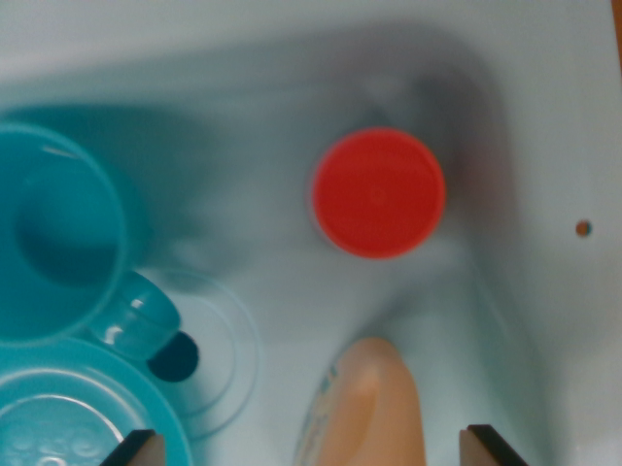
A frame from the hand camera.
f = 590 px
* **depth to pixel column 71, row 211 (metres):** 0.19
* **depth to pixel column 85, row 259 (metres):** 0.19
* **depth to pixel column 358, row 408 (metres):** 0.15
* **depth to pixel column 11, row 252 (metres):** 0.19
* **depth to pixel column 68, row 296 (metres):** 0.18
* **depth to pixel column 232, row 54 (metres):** 0.14
